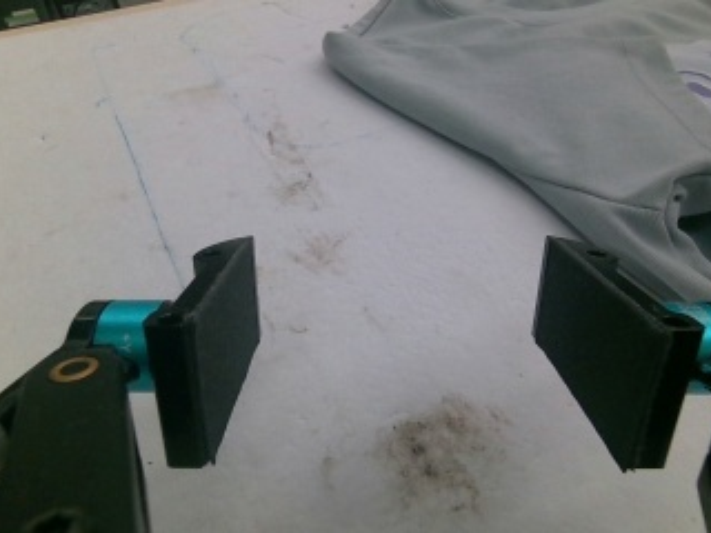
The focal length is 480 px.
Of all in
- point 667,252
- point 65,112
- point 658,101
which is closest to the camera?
point 667,252

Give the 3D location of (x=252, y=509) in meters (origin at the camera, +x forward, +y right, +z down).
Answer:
(0.109, -0.023, 0.055)

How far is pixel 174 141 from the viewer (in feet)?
0.697

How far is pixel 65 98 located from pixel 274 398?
20.5 cm

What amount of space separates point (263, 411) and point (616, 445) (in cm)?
8.2

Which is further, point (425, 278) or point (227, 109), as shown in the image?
point (227, 109)

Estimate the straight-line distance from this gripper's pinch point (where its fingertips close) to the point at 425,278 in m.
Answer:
0.045

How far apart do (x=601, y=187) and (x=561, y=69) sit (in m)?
0.092

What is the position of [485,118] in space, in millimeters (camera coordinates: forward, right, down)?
(199, 54, -61)

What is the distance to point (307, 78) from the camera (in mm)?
250

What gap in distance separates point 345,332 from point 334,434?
31 mm

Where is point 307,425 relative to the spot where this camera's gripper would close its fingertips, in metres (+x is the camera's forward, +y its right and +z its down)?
(0.010, -0.022, 0.034)

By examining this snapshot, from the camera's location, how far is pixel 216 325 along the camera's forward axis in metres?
0.080

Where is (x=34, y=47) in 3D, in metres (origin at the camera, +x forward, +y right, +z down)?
(0.281, -0.190, -0.130)

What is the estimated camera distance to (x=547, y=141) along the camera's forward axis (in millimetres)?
188

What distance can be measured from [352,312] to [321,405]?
32 mm

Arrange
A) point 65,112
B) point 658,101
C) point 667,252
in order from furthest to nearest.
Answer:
1. point 65,112
2. point 658,101
3. point 667,252

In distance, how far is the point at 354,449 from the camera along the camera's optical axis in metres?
0.118

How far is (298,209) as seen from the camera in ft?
0.589

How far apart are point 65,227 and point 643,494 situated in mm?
196

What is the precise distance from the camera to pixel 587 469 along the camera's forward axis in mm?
115

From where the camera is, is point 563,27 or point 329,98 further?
point 563,27

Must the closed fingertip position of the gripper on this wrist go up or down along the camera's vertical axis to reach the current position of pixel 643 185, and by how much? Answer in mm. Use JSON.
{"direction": "up", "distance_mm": 32}

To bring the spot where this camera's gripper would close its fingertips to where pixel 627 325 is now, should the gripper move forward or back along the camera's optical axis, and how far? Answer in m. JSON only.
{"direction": "back", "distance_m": 0.037}

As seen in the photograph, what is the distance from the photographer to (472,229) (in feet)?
0.562

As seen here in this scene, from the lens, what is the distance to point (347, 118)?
22.3 centimetres

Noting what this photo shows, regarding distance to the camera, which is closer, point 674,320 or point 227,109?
point 674,320
